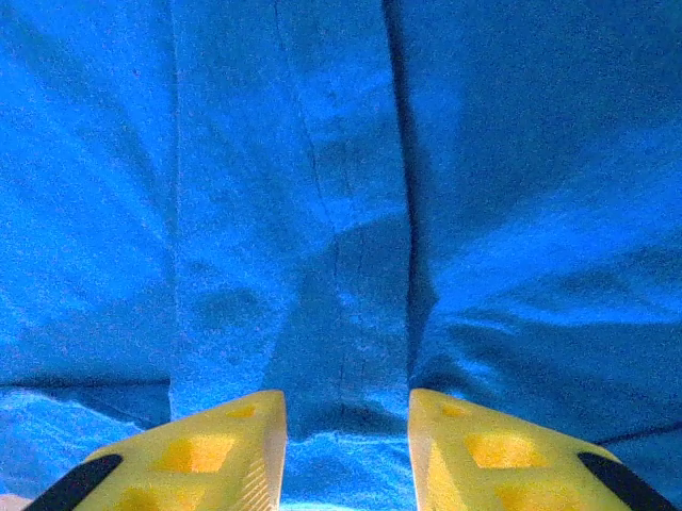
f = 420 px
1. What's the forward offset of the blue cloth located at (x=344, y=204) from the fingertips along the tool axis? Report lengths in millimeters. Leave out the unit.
13
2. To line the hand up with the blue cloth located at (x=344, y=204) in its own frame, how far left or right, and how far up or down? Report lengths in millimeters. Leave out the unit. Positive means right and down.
[-1, -44]
